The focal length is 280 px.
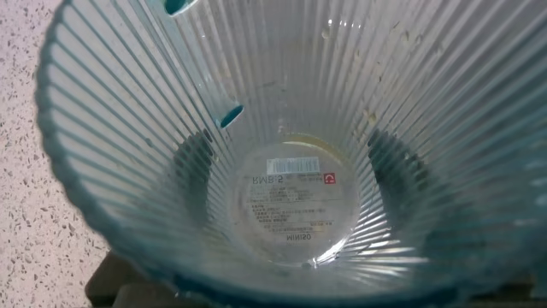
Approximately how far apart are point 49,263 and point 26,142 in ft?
0.294

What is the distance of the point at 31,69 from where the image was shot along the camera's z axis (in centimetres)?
20.7

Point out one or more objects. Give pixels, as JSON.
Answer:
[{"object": "cup", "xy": [291, 197]}]

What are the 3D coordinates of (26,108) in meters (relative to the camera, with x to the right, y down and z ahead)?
(-0.181, -0.034, 0.205)

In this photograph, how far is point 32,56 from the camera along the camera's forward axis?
20.7cm

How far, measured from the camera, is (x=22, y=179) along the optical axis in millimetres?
201

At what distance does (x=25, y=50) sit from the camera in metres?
0.208

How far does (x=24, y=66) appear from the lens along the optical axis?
207mm

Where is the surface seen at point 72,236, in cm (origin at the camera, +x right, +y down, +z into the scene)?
(-13.8, 5.9, 19.2)

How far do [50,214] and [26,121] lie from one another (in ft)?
0.238

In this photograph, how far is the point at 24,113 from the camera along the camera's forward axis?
0.671 ft

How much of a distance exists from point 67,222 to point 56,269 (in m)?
0.034

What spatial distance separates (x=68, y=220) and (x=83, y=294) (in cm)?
5.2

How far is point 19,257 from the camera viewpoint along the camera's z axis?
0.647 ft

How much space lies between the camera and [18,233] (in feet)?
0.652
